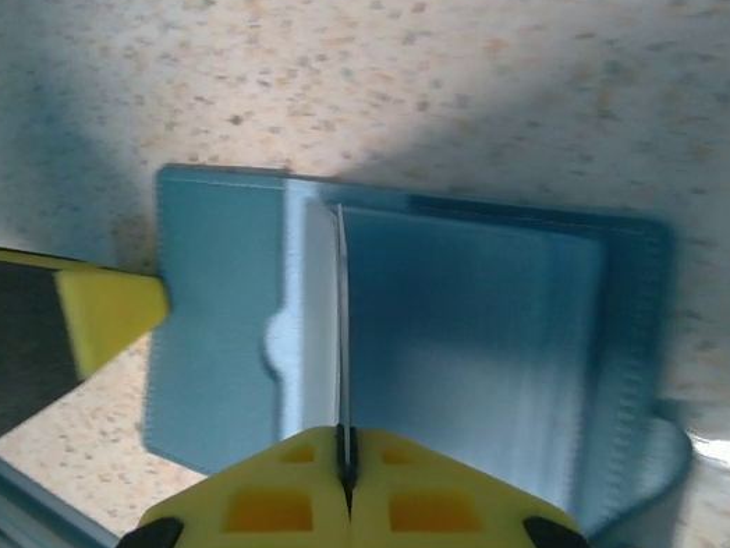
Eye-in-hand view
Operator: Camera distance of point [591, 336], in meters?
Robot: roughly 0.122 meters
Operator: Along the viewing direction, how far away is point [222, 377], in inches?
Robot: roughly 7.4 inches
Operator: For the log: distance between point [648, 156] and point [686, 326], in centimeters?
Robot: roughly 3.6 centimeters
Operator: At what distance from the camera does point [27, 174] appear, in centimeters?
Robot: roughly 23.3 centimeters
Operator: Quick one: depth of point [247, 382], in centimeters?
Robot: roughly 18.3 centimeters
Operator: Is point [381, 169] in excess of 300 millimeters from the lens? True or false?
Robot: false
